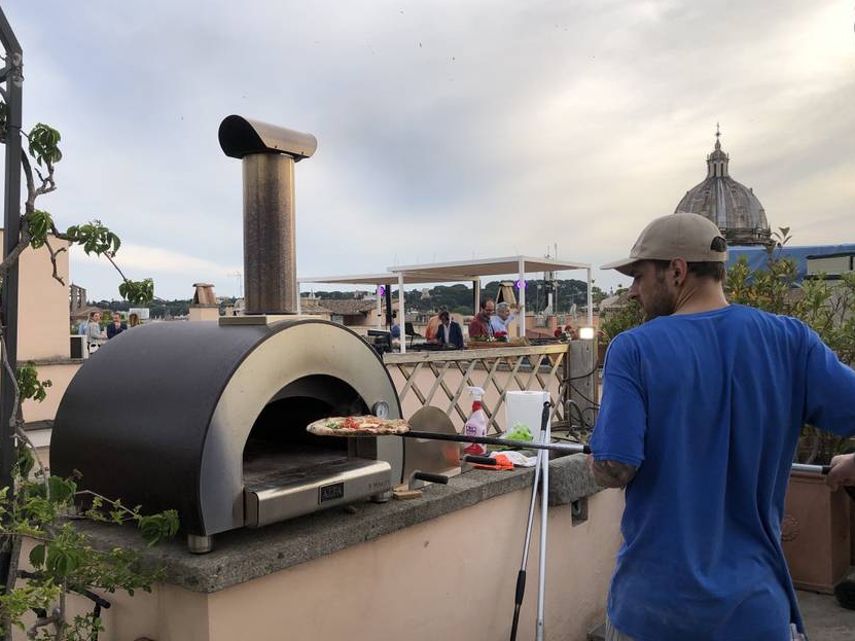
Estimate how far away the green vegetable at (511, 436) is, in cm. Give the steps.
Edge pixels: (496, 448), (529, 428)
Actual span ≈ 25.1 cm
Apparent span = √((529 − 496)² + (448 − 428)²) = 39 px
Focal length ≈ 630 px
Distance from the camera = focal length × actual span / apparent span = 630 × 25.1 / 39 = 405.5 cm
